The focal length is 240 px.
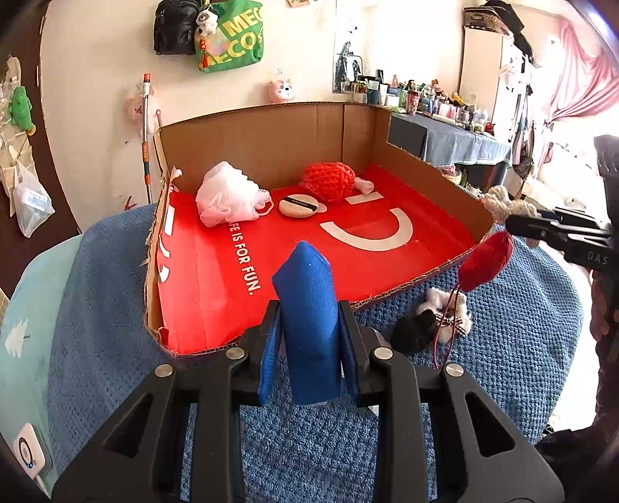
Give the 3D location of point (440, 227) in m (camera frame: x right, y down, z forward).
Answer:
(0.188, -0.028, 0.300)

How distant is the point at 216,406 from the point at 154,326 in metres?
0.10

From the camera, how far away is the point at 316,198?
14.19 inches

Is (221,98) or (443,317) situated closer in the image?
(443,317)

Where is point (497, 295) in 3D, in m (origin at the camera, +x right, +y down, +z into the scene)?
(0.232, 0.059, 0.219)

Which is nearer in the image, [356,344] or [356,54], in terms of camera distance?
[356,344]

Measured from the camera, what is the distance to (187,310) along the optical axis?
18.1 centimetres

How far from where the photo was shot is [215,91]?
968 millimetres

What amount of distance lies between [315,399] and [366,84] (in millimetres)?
1547

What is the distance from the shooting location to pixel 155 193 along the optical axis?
1.12 metres

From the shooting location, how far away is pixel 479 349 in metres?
0.17

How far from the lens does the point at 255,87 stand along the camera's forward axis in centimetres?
104.3

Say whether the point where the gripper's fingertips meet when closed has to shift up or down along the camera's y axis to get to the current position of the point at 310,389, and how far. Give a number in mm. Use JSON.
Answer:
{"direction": "down", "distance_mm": 28}

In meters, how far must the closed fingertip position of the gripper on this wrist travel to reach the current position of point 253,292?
0.11

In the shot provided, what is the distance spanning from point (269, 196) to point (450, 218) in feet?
0.84

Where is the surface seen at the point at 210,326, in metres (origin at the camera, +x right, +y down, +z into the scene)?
(-0.081, 0.067, 0.181)

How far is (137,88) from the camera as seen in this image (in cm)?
75.2

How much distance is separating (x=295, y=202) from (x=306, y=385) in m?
0.27

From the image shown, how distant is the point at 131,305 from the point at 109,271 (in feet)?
0.27

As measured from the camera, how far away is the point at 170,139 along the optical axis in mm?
264

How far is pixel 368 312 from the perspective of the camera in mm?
212

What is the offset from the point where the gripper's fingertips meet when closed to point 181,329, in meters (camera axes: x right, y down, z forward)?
(-0.099, 0.030, 0.031)

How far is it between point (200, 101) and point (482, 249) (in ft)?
4.25

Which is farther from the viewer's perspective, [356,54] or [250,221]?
[356,54]

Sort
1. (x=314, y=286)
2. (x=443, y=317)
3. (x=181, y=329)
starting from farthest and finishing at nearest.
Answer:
(x=443, y=317) → (x=181, y=329) → (x=314, y=286)

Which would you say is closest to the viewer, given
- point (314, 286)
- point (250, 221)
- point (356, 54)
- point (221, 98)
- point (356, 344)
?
point (356, 344)

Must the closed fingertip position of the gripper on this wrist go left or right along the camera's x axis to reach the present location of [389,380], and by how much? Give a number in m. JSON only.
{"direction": "right", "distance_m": 0.026}
